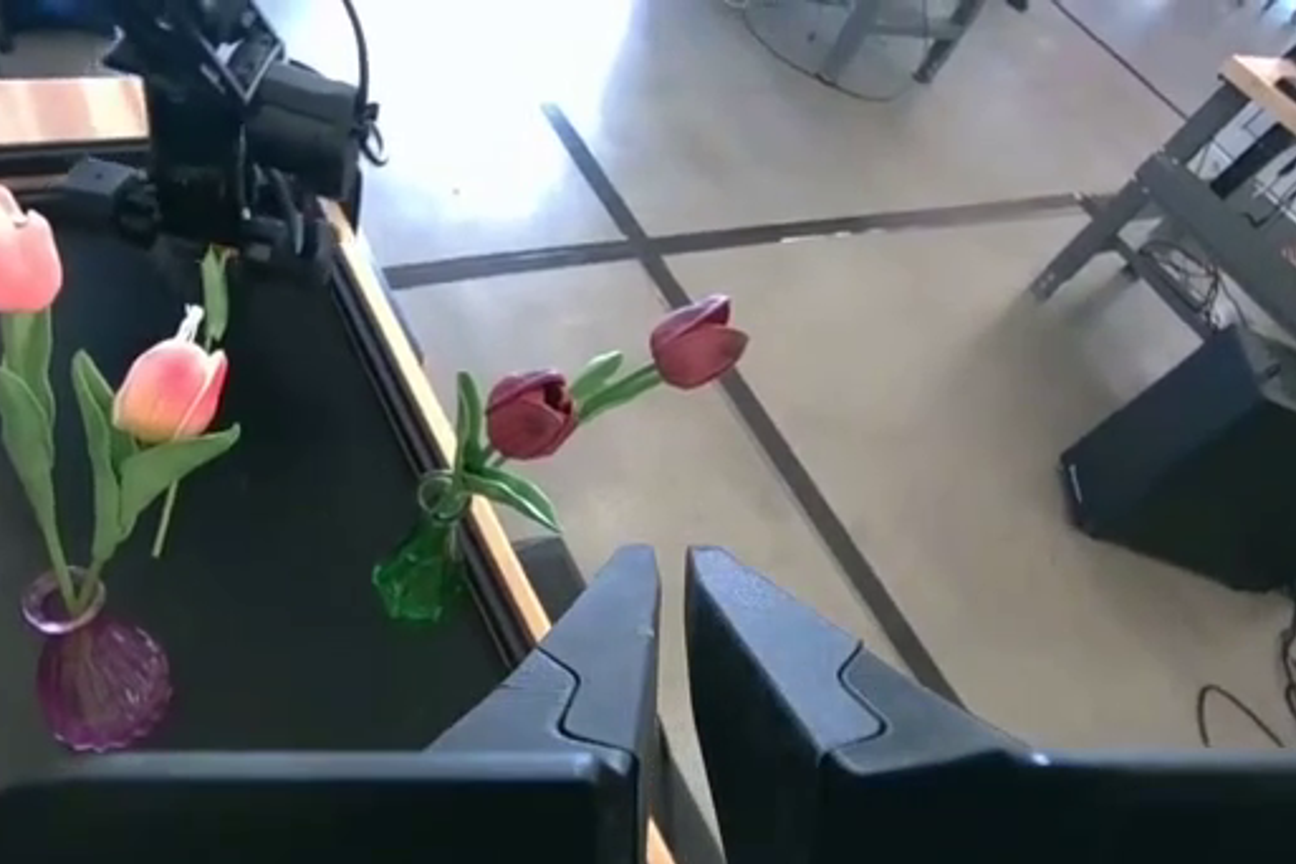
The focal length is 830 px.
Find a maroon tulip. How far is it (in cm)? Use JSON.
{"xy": [696, 342], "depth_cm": 38.6}
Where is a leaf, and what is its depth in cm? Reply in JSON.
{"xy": [173, 458], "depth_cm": 34.0}
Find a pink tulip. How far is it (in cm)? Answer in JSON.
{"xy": [3, 248], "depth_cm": 28.4}
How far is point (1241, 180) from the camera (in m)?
2.309
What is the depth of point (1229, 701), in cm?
195.4
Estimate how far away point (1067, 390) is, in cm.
246.9
